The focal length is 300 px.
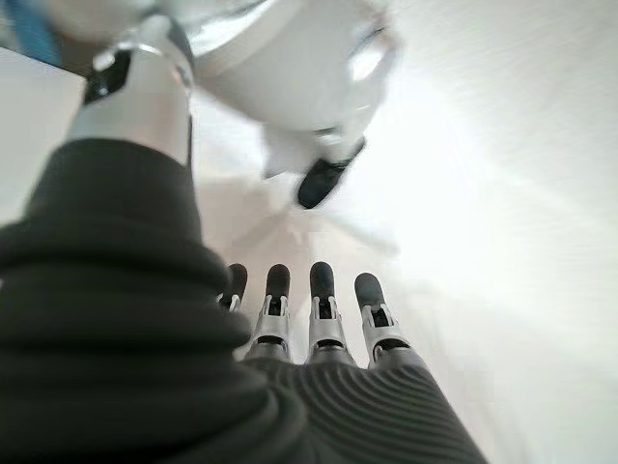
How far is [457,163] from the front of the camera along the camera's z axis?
57.8 cm

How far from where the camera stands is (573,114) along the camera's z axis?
0.543 m

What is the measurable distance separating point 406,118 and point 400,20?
0.177m

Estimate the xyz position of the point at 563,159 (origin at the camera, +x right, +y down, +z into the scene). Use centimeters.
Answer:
(48.1, -9.7, 55.0)

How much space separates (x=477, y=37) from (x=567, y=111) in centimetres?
20.2

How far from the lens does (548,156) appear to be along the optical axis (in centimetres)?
55.4

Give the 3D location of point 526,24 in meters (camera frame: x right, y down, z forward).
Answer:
(0.412, -0.329, 0.543)

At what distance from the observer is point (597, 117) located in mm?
538

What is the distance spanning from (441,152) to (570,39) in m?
0.270

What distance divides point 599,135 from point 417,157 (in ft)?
0.962

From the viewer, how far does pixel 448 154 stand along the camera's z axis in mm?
579

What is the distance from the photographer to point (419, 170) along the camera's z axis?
1.925ft

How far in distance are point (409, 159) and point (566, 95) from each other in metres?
0.272

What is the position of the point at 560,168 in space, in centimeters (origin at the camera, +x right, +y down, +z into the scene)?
(47.8, -8.0, 55.1)

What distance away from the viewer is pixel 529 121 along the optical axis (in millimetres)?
555

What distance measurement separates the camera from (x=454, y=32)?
564 mm

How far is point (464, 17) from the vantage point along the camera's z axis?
559mm

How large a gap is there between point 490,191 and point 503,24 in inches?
11.50
